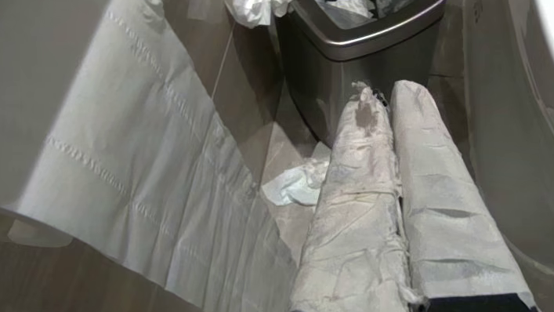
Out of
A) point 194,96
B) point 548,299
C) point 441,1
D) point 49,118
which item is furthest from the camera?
point 548,299

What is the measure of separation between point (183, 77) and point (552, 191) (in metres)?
0.580

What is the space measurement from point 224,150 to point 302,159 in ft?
1.786

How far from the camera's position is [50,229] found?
17.7 centimetres

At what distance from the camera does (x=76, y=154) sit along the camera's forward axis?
182 mm

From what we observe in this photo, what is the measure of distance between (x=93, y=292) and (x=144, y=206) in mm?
202

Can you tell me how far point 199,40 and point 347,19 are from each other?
203 mm

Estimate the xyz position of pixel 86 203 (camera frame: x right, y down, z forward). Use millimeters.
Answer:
(-65, 16, 188)

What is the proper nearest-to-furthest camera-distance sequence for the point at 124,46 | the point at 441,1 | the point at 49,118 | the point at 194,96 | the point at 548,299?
the point at 49,118 < the point at 124,46 < the point at 194,96 < the point at 441,1 < the point at 548,299

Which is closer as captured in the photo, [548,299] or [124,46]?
[124,46]

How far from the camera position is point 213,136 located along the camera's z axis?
0.304 metres

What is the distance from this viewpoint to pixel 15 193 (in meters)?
0.163

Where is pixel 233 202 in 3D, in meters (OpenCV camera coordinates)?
(-0.028, 0.031, 0.355)

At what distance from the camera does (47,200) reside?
17.1cm

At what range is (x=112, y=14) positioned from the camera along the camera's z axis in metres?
0.198

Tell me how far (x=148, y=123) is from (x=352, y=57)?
41.6cm

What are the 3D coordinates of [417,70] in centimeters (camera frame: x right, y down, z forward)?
(19.2, -11.7, 67.8)

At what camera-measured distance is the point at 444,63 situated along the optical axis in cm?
92.3

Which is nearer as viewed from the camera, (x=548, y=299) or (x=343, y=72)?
(x=343, y=72)

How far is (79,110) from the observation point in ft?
0.603

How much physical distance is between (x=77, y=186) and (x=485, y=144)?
71.1 centimetres

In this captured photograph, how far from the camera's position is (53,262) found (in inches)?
13.90
